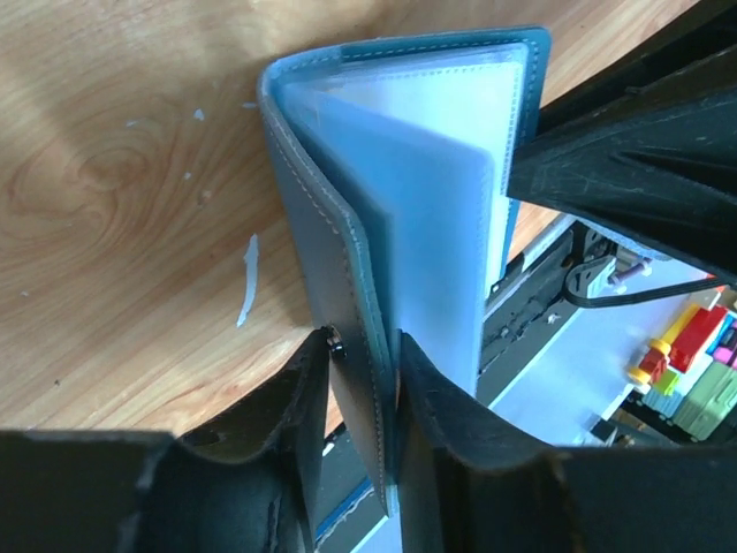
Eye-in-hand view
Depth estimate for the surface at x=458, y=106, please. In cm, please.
approximately 13.7 cm
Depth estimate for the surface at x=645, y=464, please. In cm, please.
approximately 3.3 cm
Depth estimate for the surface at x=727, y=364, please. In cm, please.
approximately 361.8 cm
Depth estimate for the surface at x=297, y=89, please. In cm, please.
approximately 12.4 cm
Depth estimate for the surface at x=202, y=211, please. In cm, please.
approximately 13.8 cm
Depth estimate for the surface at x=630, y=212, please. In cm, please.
approximately 15.1 cm
